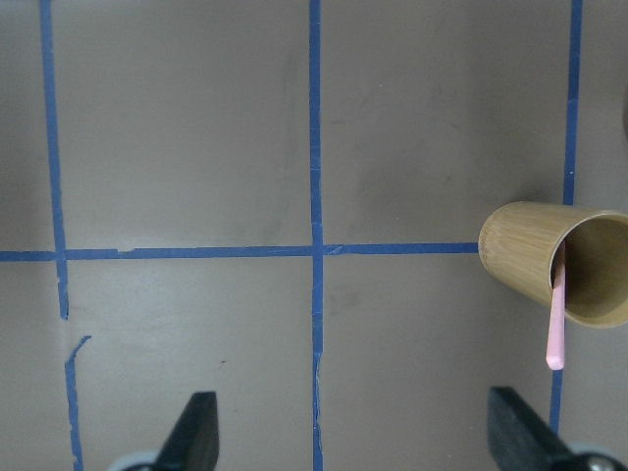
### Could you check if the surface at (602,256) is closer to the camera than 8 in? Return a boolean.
false

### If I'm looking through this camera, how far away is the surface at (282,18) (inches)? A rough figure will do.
about 16 in

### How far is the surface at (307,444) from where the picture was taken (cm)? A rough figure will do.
about 46 cm

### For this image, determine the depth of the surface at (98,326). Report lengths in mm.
about 443 mm

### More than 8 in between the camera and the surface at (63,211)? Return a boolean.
true

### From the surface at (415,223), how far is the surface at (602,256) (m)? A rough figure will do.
about 0.16 m

